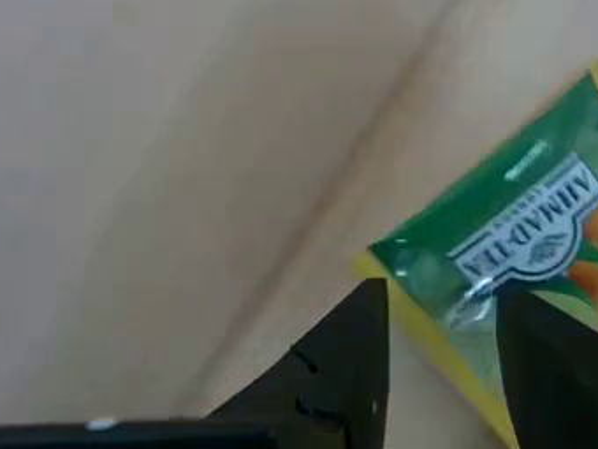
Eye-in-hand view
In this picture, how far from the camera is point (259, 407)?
0.064 m or so.

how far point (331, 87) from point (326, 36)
approx 0.009 m

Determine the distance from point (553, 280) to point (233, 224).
About 0.065 m apart.

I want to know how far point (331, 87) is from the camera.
The depth is 0.109 m.

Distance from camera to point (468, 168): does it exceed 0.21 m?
no

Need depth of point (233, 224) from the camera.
Around 0.116 m.

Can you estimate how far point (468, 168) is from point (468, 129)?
roughly 0.008 m

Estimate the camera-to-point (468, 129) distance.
0.109 m from the camera.

